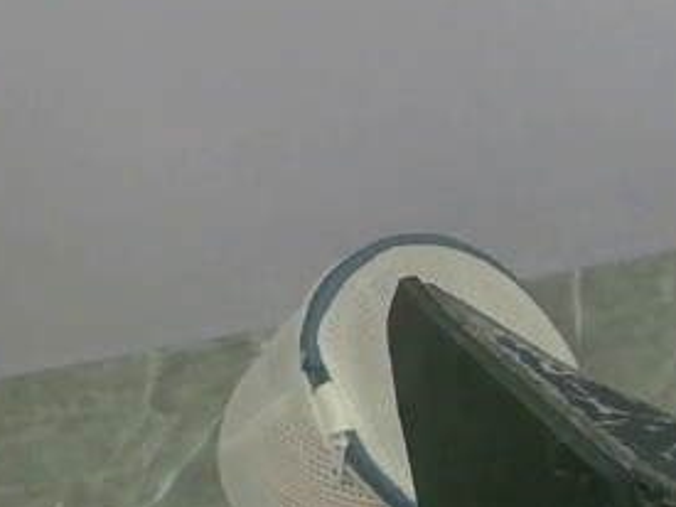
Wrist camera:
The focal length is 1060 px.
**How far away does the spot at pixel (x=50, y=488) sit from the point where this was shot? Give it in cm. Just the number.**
63.1

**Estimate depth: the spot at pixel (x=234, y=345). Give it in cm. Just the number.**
71.5

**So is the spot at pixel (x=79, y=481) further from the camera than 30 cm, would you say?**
Yes

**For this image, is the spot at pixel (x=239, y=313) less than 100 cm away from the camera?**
Yes

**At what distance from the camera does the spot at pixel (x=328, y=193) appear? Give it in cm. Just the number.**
68.2

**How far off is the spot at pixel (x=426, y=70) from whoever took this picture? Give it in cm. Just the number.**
64.4

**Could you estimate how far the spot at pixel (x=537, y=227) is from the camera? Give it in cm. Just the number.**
72.4

